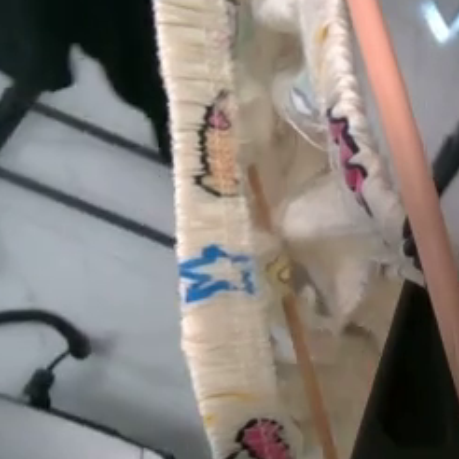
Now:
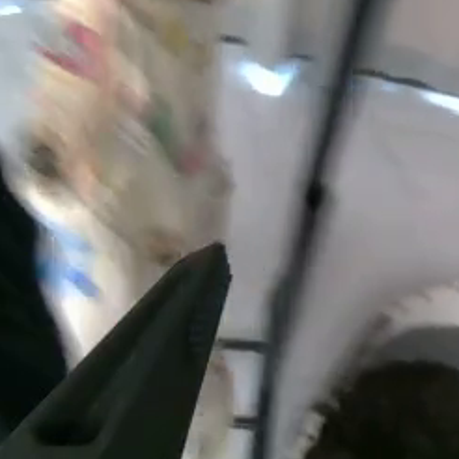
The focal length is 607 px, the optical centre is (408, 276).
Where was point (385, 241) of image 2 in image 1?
out of view
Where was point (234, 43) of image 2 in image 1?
out of view
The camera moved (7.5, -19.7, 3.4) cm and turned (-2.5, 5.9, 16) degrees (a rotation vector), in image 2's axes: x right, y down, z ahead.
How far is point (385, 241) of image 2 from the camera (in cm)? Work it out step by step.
In image 1: out of view, so can't triangulate
Depth ~ 130.9 cm
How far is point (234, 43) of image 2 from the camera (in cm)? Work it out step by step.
In image 1: out of view, so can't triangulate
Depth ~ 135.4 cm
